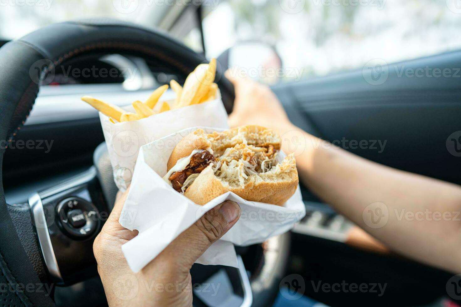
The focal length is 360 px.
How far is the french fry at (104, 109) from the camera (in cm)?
27.1
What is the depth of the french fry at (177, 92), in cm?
31.8
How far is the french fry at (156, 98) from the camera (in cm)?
28.8
